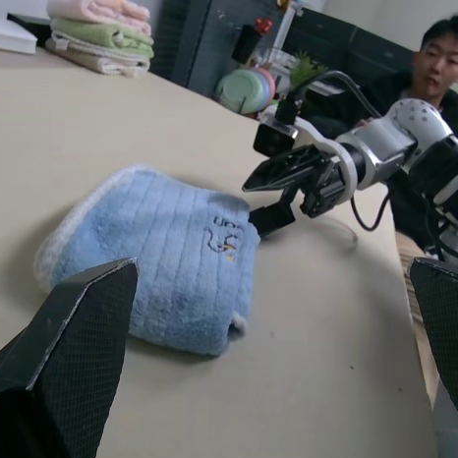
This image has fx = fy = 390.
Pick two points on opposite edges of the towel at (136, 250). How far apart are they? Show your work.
True size ≈ 12.3 cm
Endpoints: (60, 225), (251, 289)
Apparent size = √((251 − 60)² + (289 − 225)²) = 201 px
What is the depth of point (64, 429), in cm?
6.3
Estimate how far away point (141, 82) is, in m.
0.736
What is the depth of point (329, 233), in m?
0.441
